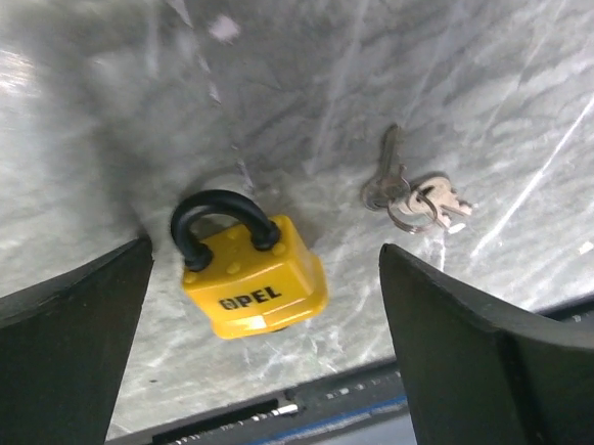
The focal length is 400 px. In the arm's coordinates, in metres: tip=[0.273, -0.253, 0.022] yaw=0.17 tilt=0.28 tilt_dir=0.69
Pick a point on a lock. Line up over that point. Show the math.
Lock: at (254, 276)
Where the gripper would land: (265, 249)
Error right in the image ~ -0.006 m
Error up in the image ~ 0.004 m
Image right, in the arm's axes = (cos(yaw), sin(yaw)) = (cos(0.17), sin(0.17)) = (0.986, 0.169)
Image up, in the arm's axes = (-sin(yaw), cos(yaw)) = (-0.169, 0.986)
Move = error right * image right + error up * image up = -0.006 * (0.986, 0.169) + 0.004 * (-0.169, 0.986) = (-0.007, 0.003) m
Target = tip + move = (0.273, -0.253) + (-0.007, 0.003) = (0.266, -0.250) m
Distance to move = sqrt((-0.007)**2 + 0.003**2) = 0.008 m
Already lined up (within 0.02 m)? 0.008 < 0.02, so yes
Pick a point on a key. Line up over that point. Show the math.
Key: at (387, 186)
Where the gripper would land: (265, 249)
Error right in the image ~ 0.052 m
Error up in the image ~ 0.013 m
Image right, in the arm's axes = (cos(yaw), sin(yaw)) = (cos(0.17), sin(0.17)) = (0.986, 0.169)
Image up, in the arm's axes = (-sin(yaw), cos(yaw)) = (-0.169, 0.986)
Move = error right * image right + error up * image up = 0.052 * (0.986, 0.169) + 0.013 * (-0.169, 0.986) = (0.049, 0.022) m
Target = tip + move = (0.273, -0.253) + (0.049, 0.022) = (0.322, -0.231) m
Distance to move = sqrt(0.049**2 + 0.022**2) = 0.054 m
Already lined up (within 0.02 m)? 0.054 >= 0.02, so no
